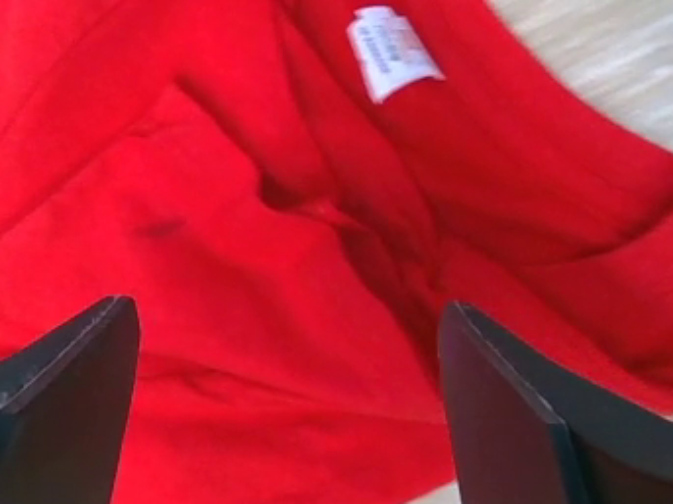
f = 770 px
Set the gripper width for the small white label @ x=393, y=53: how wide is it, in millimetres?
roughly 19 mm
